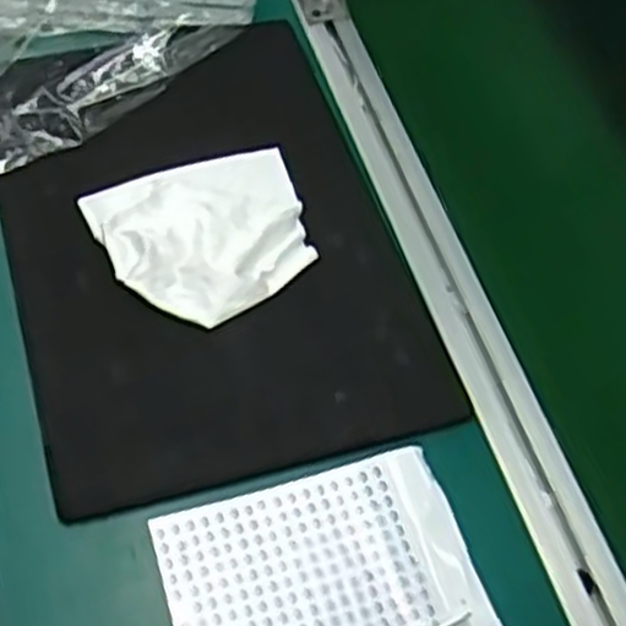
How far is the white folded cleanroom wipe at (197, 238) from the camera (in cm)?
61.6
